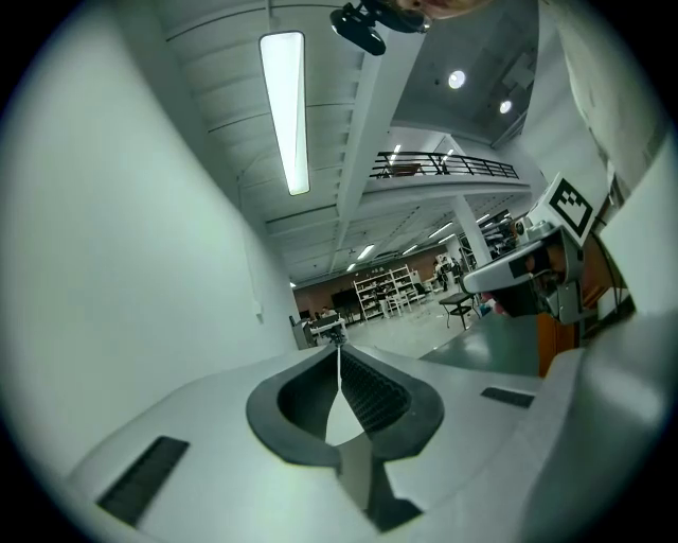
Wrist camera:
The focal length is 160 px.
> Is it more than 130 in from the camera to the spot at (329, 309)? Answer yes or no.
Yes.
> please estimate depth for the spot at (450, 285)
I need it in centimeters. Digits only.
502.8
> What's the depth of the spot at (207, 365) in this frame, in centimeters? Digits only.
43.3
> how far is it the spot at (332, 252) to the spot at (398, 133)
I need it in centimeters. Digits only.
373.0
